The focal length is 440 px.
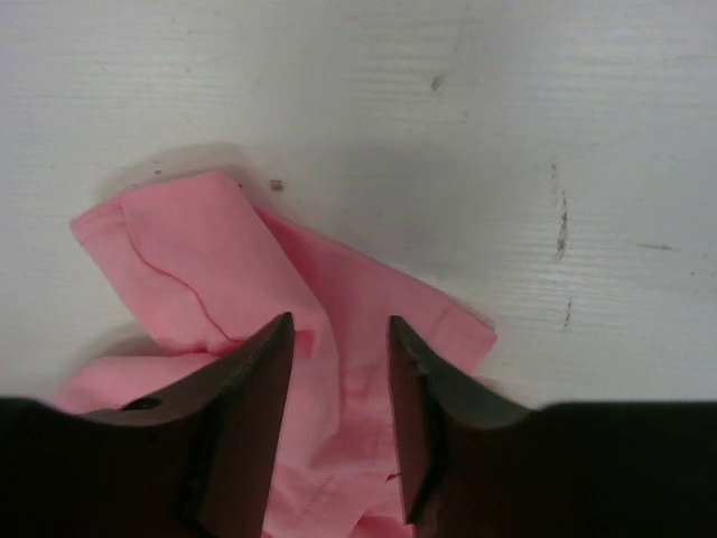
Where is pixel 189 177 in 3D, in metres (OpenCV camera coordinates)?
(-0.073, -0.042, 0.188)

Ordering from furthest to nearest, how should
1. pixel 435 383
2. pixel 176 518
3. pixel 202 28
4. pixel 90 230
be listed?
1. pixel 90 230
2. pixel 202 28
3. pixel 435 383
4. pixel 176 518

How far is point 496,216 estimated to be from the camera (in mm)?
164

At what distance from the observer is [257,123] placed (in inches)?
6.73

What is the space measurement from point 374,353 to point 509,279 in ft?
0.212

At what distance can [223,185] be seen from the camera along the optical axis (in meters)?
0.172

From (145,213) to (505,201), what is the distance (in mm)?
141

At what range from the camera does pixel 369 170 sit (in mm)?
168

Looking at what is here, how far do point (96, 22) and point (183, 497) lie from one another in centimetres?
18.7

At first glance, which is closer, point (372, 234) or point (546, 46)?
point (546, 46)

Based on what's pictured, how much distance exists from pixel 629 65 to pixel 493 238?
0.225 ft

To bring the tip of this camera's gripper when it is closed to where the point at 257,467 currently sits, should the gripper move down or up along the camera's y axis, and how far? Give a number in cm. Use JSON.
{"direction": "down", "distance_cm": 2.5}

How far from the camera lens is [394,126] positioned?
6.27 inches

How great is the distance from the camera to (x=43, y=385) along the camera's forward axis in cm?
27.2

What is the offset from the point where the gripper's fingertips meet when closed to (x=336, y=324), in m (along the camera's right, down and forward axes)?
(-0.003, 0.004, 0.039)

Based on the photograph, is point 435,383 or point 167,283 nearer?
point 435,383

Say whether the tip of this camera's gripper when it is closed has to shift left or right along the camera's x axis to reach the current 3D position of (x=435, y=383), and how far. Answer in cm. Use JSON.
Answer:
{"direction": "right", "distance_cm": 2.2}

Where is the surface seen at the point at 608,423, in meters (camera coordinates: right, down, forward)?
(0.019, 0.011, 0.034)

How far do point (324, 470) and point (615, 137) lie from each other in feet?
0.558

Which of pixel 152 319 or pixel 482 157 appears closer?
pixel 482 157

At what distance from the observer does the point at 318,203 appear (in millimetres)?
179

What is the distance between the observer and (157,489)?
55 millimetres

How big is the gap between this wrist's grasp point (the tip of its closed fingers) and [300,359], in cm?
4.0

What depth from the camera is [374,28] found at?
0.484ft

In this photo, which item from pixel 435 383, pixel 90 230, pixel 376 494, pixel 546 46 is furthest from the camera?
pixel 376 494

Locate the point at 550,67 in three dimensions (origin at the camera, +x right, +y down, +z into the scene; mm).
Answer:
(62, -67, 140)

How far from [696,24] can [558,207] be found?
6.3cm
